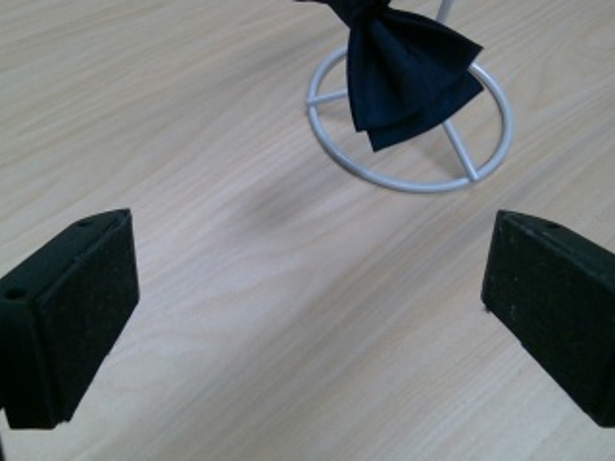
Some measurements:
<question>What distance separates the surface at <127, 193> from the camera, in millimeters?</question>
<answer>roughly 242 millimeters</answer>
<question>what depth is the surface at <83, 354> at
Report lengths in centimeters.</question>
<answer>roughly 7.3 centimeters</answer>
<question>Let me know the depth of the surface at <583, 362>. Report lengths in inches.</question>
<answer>roughly 3.0 inches</answer>
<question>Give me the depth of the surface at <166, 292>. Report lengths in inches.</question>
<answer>roughly 8.6 inches</answer>
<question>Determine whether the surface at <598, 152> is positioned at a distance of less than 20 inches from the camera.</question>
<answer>yes</answer>
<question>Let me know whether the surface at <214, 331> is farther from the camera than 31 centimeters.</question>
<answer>no</answer>
